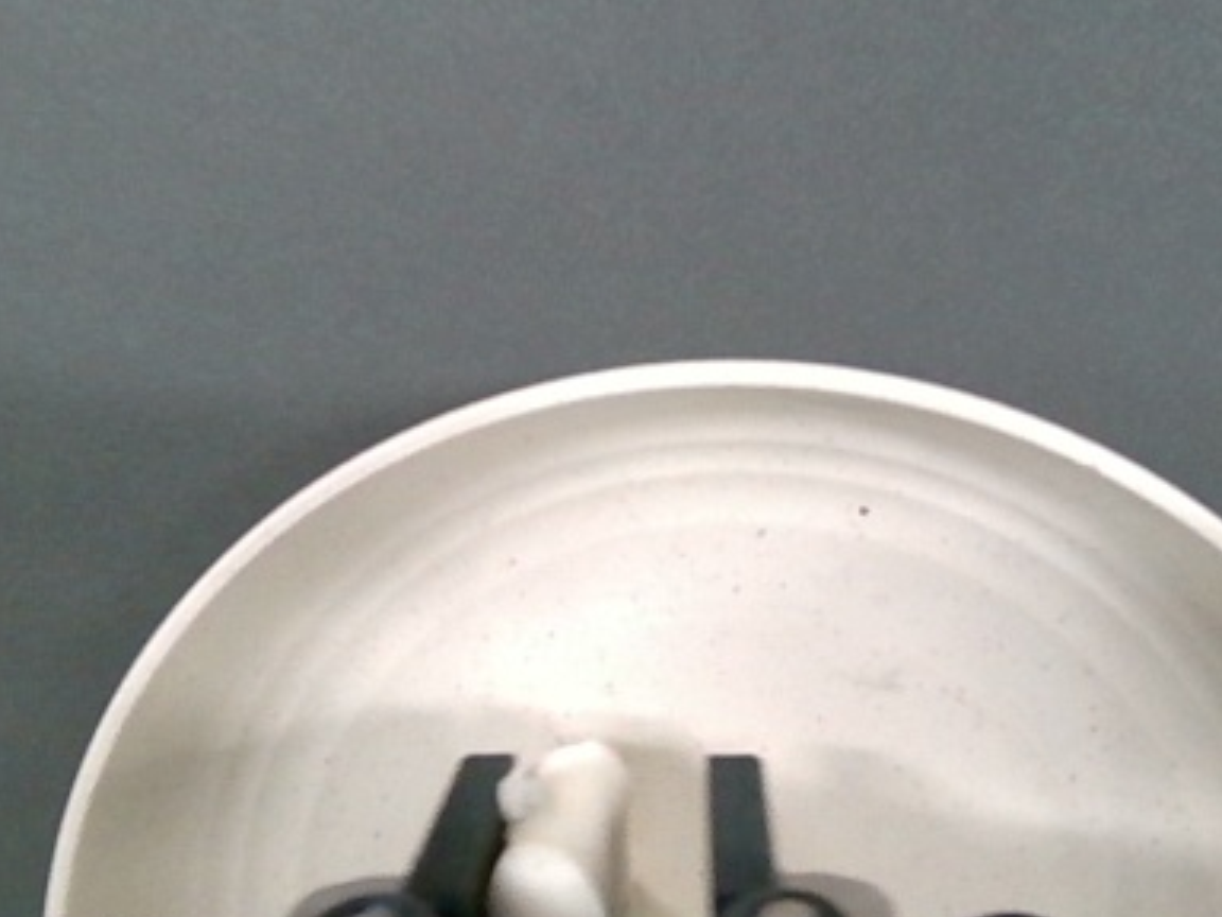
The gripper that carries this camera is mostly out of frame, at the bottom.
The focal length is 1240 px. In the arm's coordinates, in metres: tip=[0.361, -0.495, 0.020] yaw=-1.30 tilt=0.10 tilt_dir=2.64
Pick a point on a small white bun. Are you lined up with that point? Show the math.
Small white bun: at (564, 912)
Going straight down, the gripper lands at: (613, 881)
Error right in the image ≈ -0.001 m
Error up in the image ≈ 0.014 m, after correcting for the viewing angle (in raw pixels, the point is below the landing spot)
Image right, in the arm's axes = (cos(yaw), sin(yaw)) = (cos(-1.30), sin(-1.30)) = (0.267, -0.964)
Image up, in the arm's axes = (-sin(yaw), cos(yaw)) = (0.964, 0.267)
Move = error right × image right + error up × image up = -0.001 × (0.267, -0.964) + 0.014 × (0.964, 0.267) = (0.013, 0.005) m
New position = tip + move = (0.361, -0.495) + (0.013, 0.005) = (0.374, -0.490) m
Length of the move = √(0.013² + 0.005²) = 0.014 m
Lined up (within 0.02 m)? 0.014 < 0.02, so yes
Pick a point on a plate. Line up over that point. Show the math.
Plate: at (1000, 593)
Going straight down, the gripper lands at: (613, 881)
Error right in the image ≈ 0.054 m
Error up in the image ≈ 0.034 m
Image right, in the arm's axes = (cos(yaw), sin(yaw)) = (cos(-1.30), sin(-1.30)) = (0.267, -0.964)
Image up, in the arm's axes = (-sin(yaw), cos(yaw)) = (0.964, 0.267)
Move = error right × image right + error up × image up = 0.054 × (0.267, -0.964) + 0.034 × (0.964, 0.267) = (0.047, -0.043) m
New position = tip + move = (0.361, -0.495) + (0.047, -0.043) = (0.408, -0.538) m
Length of the move = √(0.047² + (-0.043)²) = 0.064 m
Lined up to begin with (within 0.02 m)? 0.064 ≥ 0.02, so no
